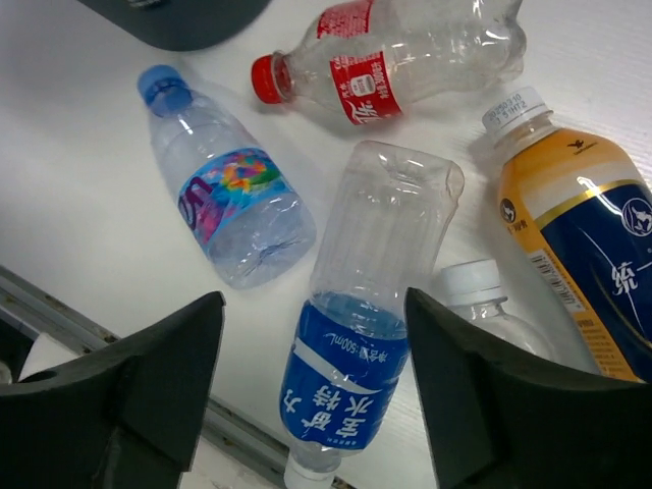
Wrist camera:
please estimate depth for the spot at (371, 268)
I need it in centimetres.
21.0
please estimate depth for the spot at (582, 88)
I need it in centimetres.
23.7
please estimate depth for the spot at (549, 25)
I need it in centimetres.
24.2
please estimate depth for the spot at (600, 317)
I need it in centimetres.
18.7
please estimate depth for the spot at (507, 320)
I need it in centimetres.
21.1
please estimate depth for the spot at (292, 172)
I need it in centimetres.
27.9
